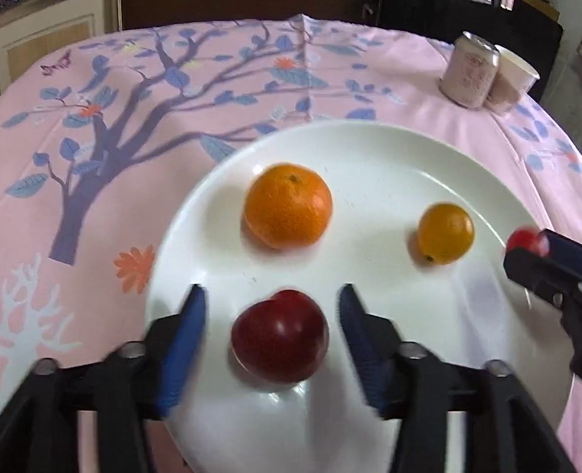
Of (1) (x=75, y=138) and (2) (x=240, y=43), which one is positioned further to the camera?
(2) (x=240, y=43)

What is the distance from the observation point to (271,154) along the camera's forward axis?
0.183 metres

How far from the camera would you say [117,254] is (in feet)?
0.545

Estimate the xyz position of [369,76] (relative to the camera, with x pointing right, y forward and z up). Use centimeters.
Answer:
(9.7, 32.6, 19.0)

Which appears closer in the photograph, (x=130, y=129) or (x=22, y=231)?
(x=22, y=231)

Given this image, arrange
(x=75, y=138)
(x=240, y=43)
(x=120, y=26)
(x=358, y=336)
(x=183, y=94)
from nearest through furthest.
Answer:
(x=358, y=336), (x=75, y=138), (x=183, y=94), (x=240, y=43), (x=120, y=26)

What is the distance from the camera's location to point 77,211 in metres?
0.179

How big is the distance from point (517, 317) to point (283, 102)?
271 mm

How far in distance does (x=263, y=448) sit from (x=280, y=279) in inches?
3.48

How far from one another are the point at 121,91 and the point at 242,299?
0.267m

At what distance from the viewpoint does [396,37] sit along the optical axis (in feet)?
1.408

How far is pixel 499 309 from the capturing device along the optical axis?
0.166 m

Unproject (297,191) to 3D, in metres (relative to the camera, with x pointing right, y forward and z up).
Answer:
(0.003, 0.149, 0.022)

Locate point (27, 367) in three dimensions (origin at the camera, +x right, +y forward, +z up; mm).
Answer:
(-146, 113, -79)

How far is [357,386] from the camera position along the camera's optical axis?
0.452ft

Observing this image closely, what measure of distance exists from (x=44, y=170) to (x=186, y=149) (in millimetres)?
132

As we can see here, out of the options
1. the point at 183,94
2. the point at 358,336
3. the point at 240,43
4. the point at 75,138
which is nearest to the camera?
the point at 358,336

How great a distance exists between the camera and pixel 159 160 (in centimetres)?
21.2

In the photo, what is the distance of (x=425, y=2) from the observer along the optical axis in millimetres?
744

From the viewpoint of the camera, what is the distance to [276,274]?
166 mm

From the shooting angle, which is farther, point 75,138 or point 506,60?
point 506,60

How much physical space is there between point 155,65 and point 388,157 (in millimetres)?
289

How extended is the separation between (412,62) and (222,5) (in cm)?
74.7
